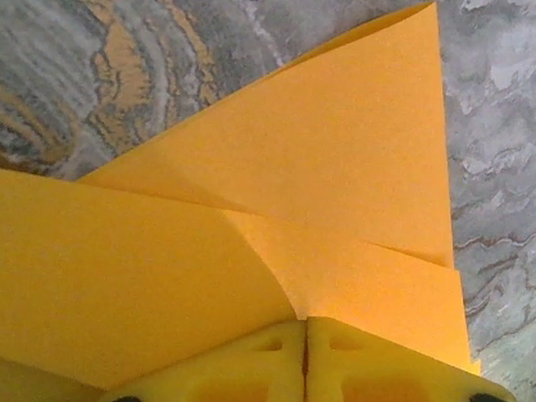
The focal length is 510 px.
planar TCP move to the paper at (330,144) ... right by 0.4 cm / up by 3.9 cm
